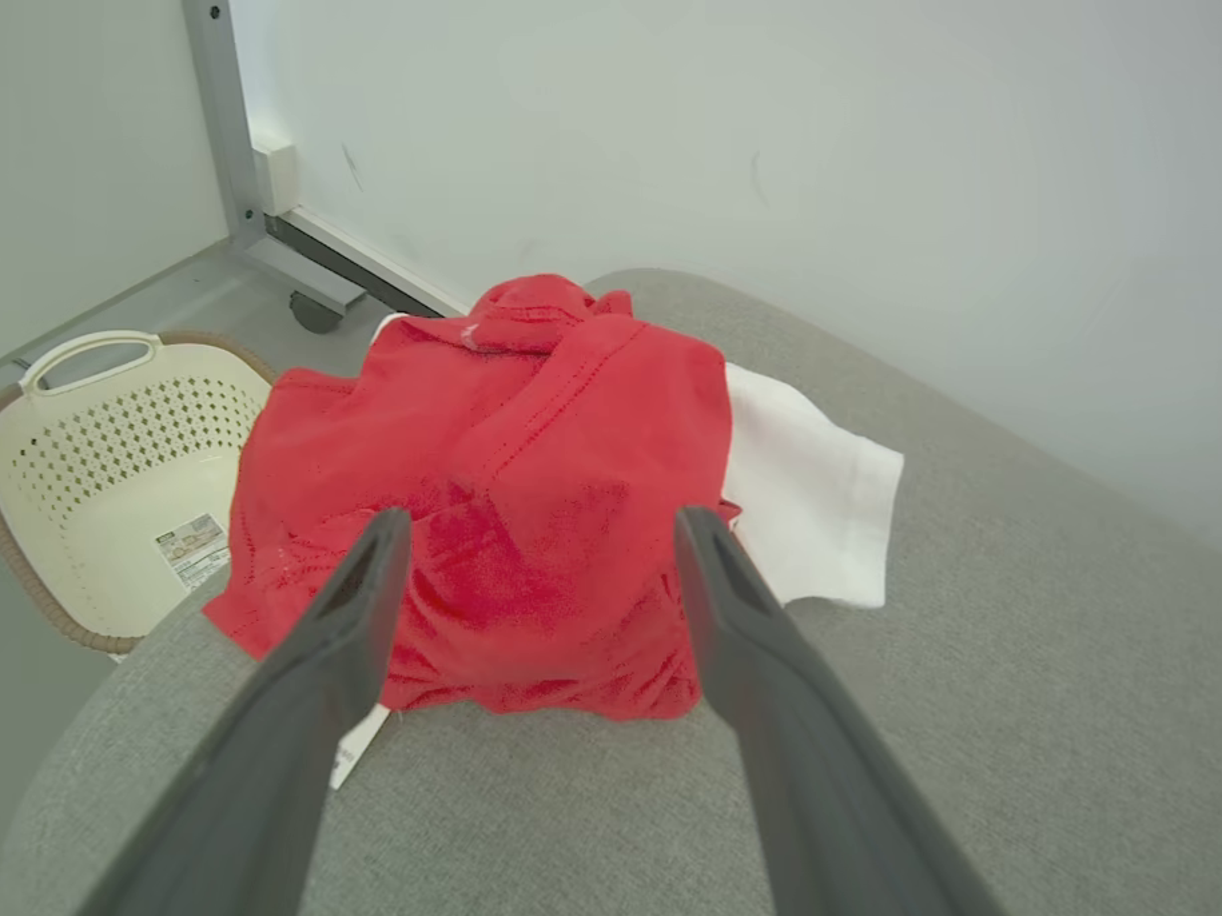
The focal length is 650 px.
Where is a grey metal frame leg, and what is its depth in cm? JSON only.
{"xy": [214, 134], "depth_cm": 69.9}
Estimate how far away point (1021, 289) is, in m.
0.475
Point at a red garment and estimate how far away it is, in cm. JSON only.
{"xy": [508, 455], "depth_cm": 19.6}
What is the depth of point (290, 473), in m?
0.237
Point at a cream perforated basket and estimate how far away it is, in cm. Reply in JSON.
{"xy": [88, 351], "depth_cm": 60.7}
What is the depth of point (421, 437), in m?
0.222
